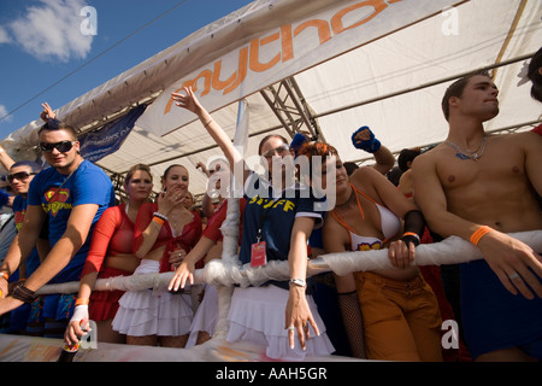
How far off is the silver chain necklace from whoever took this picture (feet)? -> About 3.8 feet.
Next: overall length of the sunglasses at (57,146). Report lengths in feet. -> About 0.6 feet.
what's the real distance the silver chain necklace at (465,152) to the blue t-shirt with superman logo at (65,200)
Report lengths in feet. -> About 5.4 feet.
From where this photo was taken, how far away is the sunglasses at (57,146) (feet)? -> About 5.1 feet.
